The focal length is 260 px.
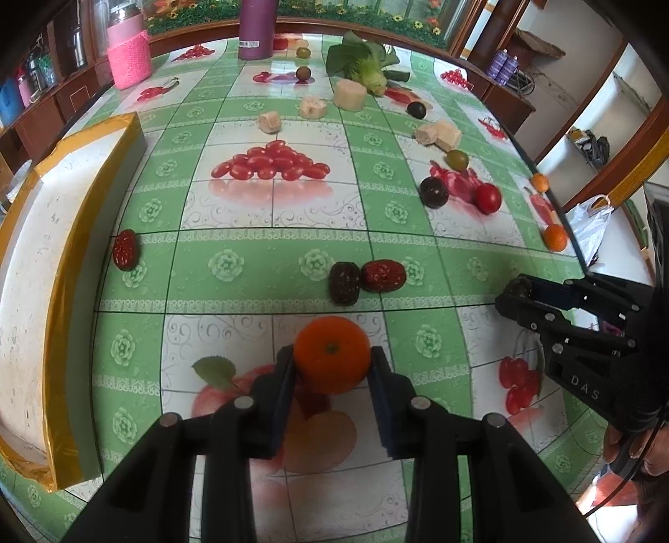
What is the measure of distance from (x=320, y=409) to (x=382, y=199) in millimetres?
161

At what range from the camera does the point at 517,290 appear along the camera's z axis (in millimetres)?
148

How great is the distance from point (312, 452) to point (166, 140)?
289 millimetres

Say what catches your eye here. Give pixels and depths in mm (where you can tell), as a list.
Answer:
- round orange tangerine [332,354]: 100 mm
- yellow-rimmed white tray [29,258]

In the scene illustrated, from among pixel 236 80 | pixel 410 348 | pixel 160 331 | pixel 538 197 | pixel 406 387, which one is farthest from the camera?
pixel 538 197

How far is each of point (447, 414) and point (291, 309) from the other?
0.337 ft

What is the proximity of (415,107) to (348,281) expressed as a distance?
0.919ft

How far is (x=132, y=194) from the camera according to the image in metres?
0.155

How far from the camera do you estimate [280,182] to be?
183 mm

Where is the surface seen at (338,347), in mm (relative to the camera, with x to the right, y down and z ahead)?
(3, 24, 102)

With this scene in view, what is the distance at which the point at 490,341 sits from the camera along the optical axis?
0.165m

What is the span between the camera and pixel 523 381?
0.157 m

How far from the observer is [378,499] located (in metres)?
0.111

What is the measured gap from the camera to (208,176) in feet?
0.572

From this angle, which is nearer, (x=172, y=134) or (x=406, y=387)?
(x=406, y=387)

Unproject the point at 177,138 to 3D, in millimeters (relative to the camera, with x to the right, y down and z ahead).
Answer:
(-151, -146, 187)

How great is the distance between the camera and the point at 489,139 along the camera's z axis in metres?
0.316
